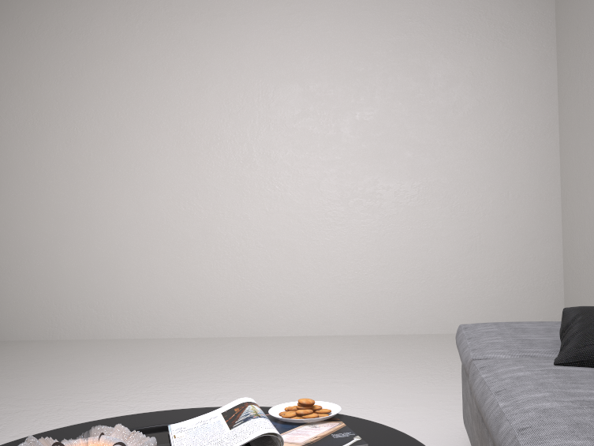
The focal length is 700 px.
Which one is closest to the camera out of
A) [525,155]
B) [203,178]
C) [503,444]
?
[503,444]

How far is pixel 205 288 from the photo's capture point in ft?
20.3

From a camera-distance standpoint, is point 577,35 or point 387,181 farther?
point 387,181

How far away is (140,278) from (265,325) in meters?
1.20

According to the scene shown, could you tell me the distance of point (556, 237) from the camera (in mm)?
5767

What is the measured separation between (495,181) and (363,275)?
1.36 meters

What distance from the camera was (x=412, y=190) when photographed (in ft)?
19.5

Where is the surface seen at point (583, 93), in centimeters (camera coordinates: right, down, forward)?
(208, -94, 501)

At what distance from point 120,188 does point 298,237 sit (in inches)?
65.4

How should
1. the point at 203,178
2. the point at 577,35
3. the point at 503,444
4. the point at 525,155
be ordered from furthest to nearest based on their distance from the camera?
the point at 203,178 > the point at 525,155 > the point at 577,35 > the point at 503,444

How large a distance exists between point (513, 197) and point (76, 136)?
3876mm

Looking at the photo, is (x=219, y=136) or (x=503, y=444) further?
(x=219, y=136)

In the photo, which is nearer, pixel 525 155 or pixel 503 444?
pixel 503 444

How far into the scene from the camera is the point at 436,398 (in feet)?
11.9

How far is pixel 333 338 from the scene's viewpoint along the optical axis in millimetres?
5857

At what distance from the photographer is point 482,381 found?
2.02m

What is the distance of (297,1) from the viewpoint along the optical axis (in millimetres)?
6101

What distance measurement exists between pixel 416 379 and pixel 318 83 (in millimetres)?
2945

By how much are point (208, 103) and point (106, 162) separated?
1.07m

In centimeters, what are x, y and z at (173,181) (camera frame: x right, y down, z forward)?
(-109, -36, 623)

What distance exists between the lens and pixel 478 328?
2.61 meters

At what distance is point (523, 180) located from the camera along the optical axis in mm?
5811

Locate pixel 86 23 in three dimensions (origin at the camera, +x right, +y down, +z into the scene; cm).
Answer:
(-188, -179, 637)
